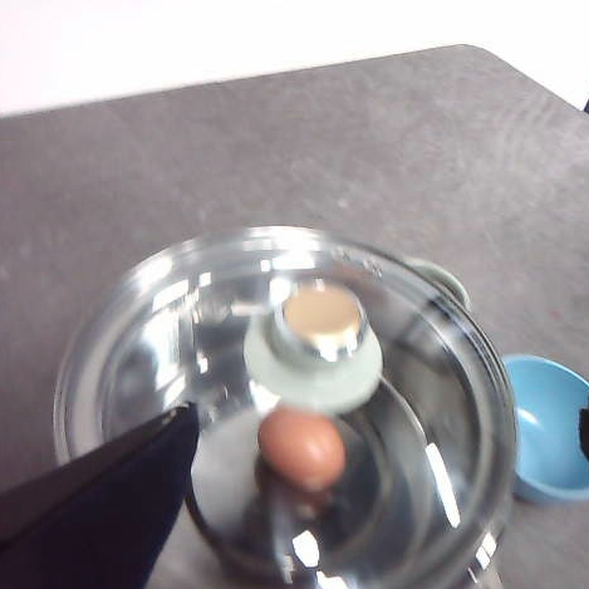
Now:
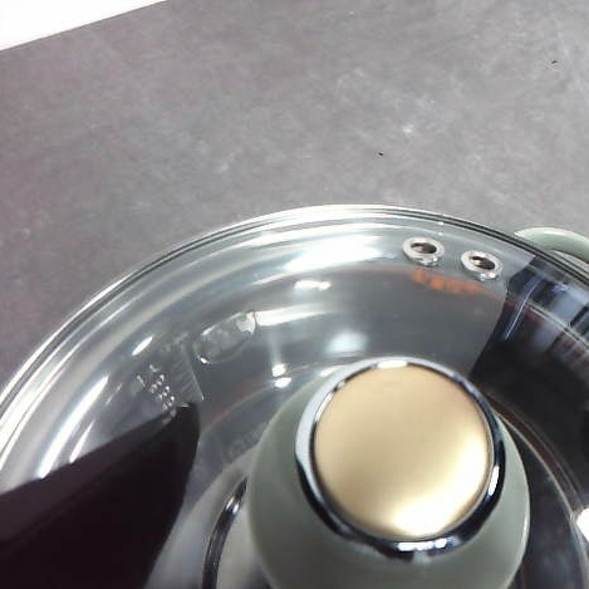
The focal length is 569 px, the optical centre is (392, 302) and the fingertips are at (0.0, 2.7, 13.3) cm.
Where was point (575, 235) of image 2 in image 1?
[439, 269]
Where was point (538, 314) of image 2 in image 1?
[408, 303]
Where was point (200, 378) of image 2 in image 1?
[196, 334]
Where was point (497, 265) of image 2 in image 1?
[383, 269]
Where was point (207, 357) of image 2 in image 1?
[201, 321]
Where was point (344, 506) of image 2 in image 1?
[297, 336]
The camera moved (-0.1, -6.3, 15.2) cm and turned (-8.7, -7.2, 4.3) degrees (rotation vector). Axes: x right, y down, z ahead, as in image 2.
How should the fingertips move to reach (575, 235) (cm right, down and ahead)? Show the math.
Match in image 1: (439, 269)
Lens distortion: small
Without the rotation = (439, 269) rotated by (8.7, 7.2, -4.3) degrees = (508, 173)
Parallax in x = 508 - 575 = -67 px
Pixels from centre = 508 - 392 = 116 px
Depth = (focal length * move right - pixels from centre * move ahead) / parallax = (569 * (-0.1) - 116 * 15.2) / (-67) = (-56.9 - 1763.2) / (-67) = -1820.1 / (-67) = 27.2 cm
Right of the camera = (x - centre x) * depth / focal length = (575 - 392) * 27.2 / 569 = 8.7 cm
Down from the camera = (y - centre y) * depth / focal length = (235 - 302) * 27.2 / 569 = -3.2 cm
From the fingertips = (right, down, depth) - fingertips = (8.7, -3.2, 27.2) - (0.0, 2.7, 13.3) = (8.7, -5.9, 13.9) cm
Between the fingers? no
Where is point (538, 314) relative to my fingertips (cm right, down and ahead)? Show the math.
Match in image 1: (408, 303)
Lens distortion: small
Without the rotation = (408, 303) rotated by (8.7, 7.2, -4.3) degrees = (478, 211)
Parallax in y = 211 - 314 = -103 px
Pixels from centre = 211 - 302 = -91 px
Depth = (focal length * move down - pixels from centre * move ahead) / parallax = (569 * (-6.3) - (-91) * 15.2) / (-103) = (-3584.7 - (-1383.2)) / (-103) = -2201.5 / (-103) = 21.4 cm
Right of the camera = (x - centre x) * depth / focal length = (538 - 392) * 21.4 / 569 = 5.5 cm
Down from the camera = (y - centre y) * depth / focal length = (314 - 302) * 21.4 / 569 = 0.5 cm
From the fingertips = (right, down, depth) - fingertips = (5.5, 0.5, 21.4) - (0.0, 2.7, 13.3) = (5.5, -2.2, 8.1) cm
Between the fingers? no
